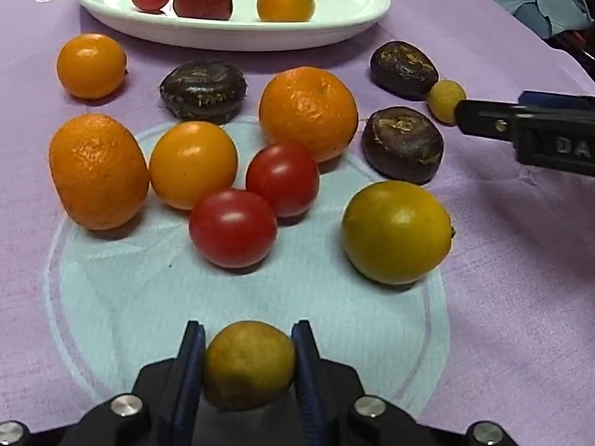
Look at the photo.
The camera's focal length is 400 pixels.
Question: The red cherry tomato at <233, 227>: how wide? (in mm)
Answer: It's about 30 millimeters across.

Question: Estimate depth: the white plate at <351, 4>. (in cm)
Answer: Around 29.6 centimeters.

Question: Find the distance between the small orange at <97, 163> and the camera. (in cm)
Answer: About 12.6 centimeters.

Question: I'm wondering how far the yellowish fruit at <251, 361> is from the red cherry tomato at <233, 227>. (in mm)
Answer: approx 48 millimeters

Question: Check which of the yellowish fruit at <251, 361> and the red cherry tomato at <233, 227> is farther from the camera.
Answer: The red cherry tomato, it's more distant.

